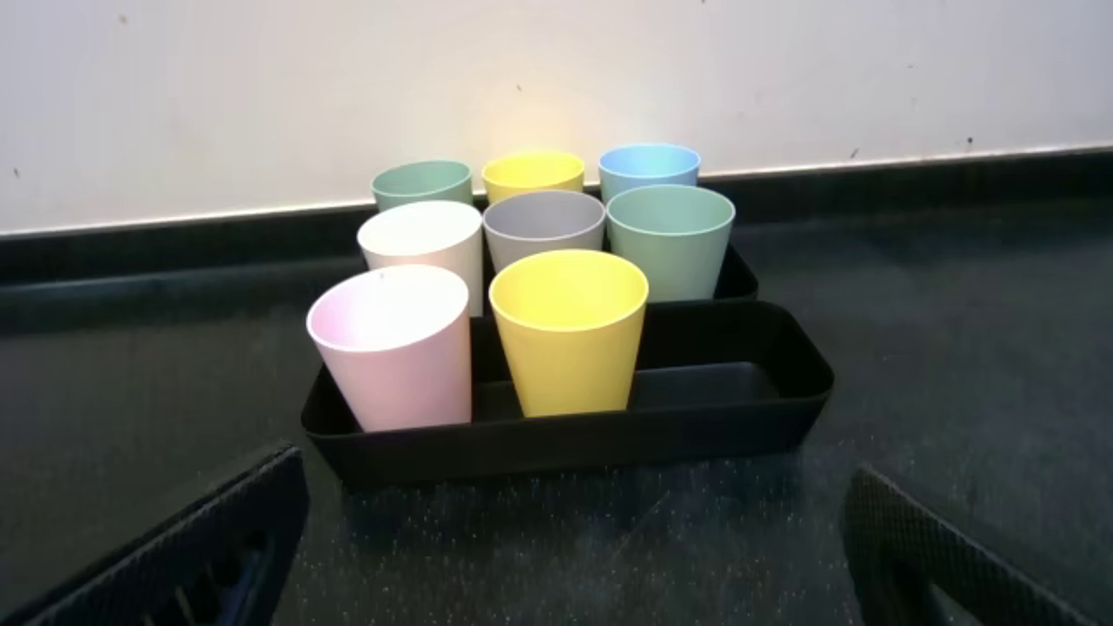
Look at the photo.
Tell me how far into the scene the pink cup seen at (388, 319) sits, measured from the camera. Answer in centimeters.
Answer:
30.2 cm
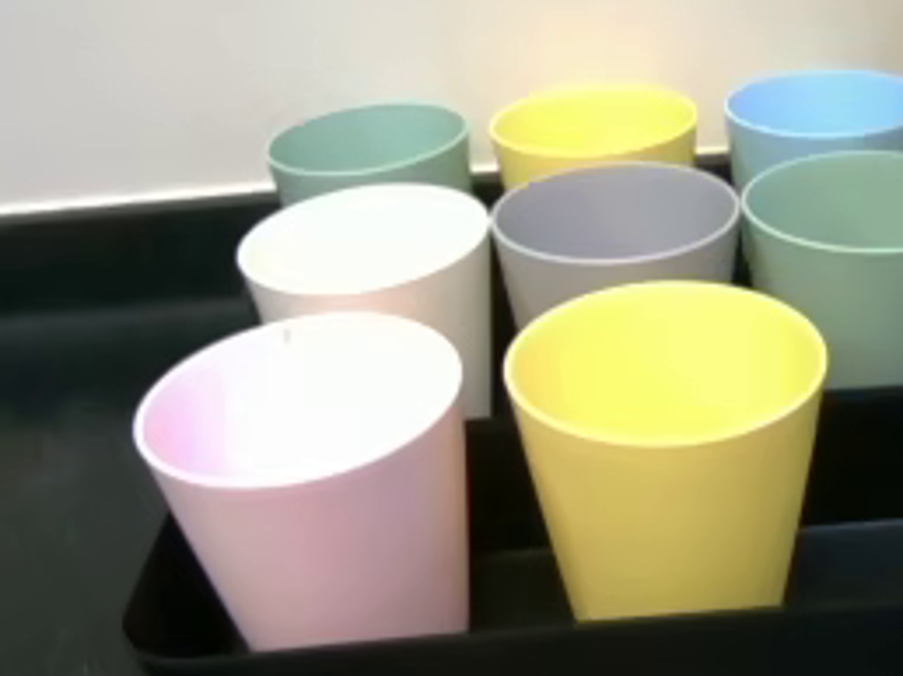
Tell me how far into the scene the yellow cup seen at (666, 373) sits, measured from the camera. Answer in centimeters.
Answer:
31.2 cm
